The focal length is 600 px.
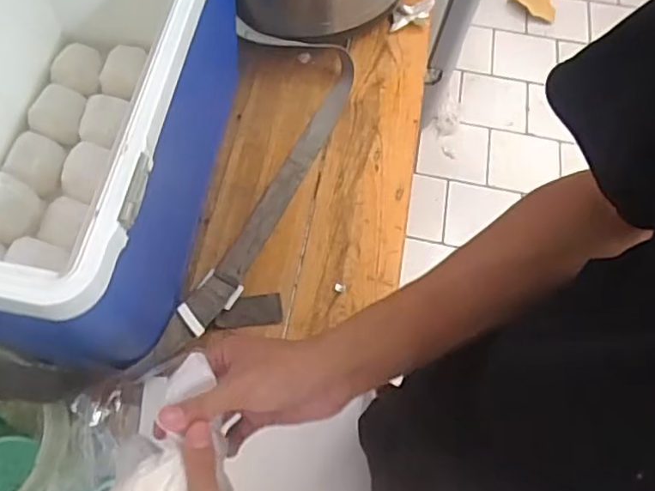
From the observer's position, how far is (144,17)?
0.784 metres

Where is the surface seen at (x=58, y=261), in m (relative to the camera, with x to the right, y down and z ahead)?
(-0.306, 0.019, 0.664)

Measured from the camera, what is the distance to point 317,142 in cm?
87.7

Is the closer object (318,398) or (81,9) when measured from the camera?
(318,398)

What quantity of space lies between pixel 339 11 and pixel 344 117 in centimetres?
15.8

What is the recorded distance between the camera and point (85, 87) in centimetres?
78.5

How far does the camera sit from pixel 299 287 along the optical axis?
2.568ft

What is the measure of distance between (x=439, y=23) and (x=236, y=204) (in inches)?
26.66

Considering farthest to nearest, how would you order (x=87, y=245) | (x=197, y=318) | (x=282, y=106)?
(x=282, y=106), (x=197, y=318), (x=87, y=245)

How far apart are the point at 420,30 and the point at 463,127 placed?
2.573ft

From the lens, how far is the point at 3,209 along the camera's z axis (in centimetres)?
66.4

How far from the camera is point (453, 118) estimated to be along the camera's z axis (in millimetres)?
1695

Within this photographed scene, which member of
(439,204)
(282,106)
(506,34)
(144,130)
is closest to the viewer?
(144,130)

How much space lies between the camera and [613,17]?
1.974 meters

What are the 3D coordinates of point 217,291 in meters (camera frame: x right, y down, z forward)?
(-0.138, 0.056, 0.752)

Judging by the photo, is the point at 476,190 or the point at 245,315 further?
the point at 476,190

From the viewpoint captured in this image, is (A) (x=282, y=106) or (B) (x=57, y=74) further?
(A) (x=282, y=106)

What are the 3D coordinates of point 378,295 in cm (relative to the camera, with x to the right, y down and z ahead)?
(6.3, 6.1, 78.8)

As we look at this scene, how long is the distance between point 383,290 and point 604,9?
168.5cm

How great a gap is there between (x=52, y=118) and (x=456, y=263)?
1.878 ft

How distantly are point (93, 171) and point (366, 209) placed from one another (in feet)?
1.201

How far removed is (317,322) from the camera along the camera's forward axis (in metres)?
0.769

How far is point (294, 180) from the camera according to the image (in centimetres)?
83.7
